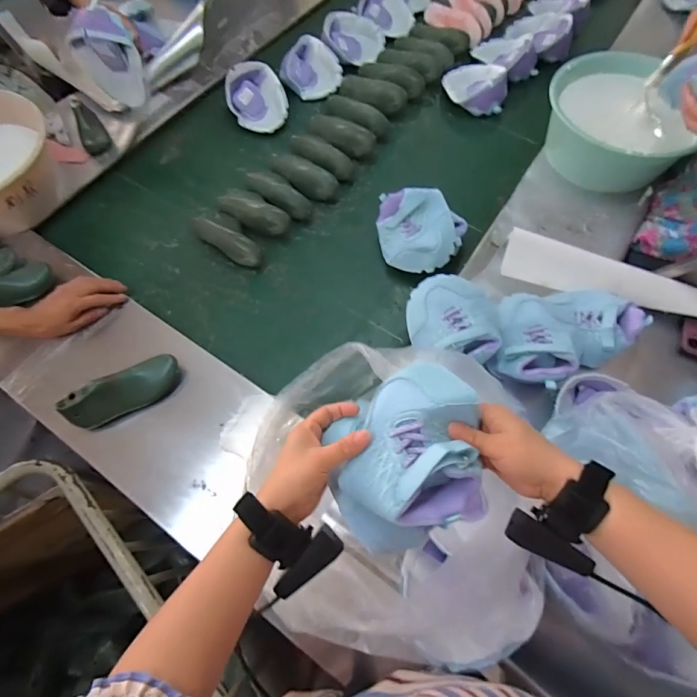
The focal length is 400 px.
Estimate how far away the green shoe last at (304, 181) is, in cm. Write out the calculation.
Edges: (272, 155), (336, 198)
True size ≈ 16.6 cm
Size in pixels = √((336 - 272)² + (198 - 155)²) = 77 px
Distance = focal length · true size / size in pixels = 400 · 16.6 / 77 = 86.2 cm
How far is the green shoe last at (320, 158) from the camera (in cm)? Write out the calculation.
Edges: (292, 137), (353, 174)
True size ≈ 15.9 cm
Size in pixels = √((353 - 292)² + (174 - 137)²) = 71 px
Distance = focal length · true size / size in pixels = 400 · 15.9 / 71 = 89.6 cm
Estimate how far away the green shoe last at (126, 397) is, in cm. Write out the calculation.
Edges: (62, 416), (179, 364)
True size ≈ 20.0 cm
Size in pixels = √((179 - 62)² + (416 - 364)²) = 128 px
Distance = focal length · true size / size in pixels = 400 · 20.0 / 128 = 62.5 cm
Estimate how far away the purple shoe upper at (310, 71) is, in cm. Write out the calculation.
Edges: (289, 50), (335, 92)
True size ≈ 15.5 cm
Size in pixels = √((335 - 289)² + (92 - 50)²) = 62 px
Distance = focal length · true size / size in pixels = 400 · 15.5 / 62 = 100.0 cm
